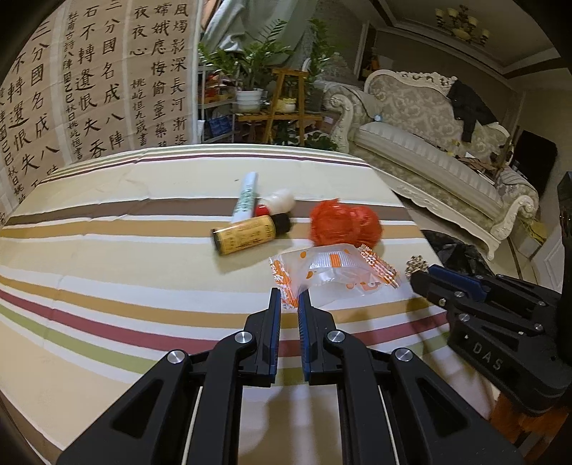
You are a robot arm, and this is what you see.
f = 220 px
Are the camera and the spot at (122, 309) more than 20 cm apart?
No
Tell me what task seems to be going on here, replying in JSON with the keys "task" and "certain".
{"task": "picking up or moving small items on a table with a gripper", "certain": false}
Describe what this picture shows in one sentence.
A black two-fingered gripper reaches over a table with a striped surface that holds several small items, in a living room with an ornate patterned sofa and potted plants in the background.
Which is at a greater distance from the camera, the spot at (358, 358) or the point seen at (262, 210)?
point seen at (262, 210)
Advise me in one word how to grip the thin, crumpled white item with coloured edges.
Gently
Estimate the depth separation of the spot at (360, 141) relative to the gold-and-black wad seen at (417, 266). Measure in cm.
128.1
what depth is the spot at (178, 267) at
Measure in cm.
16.9
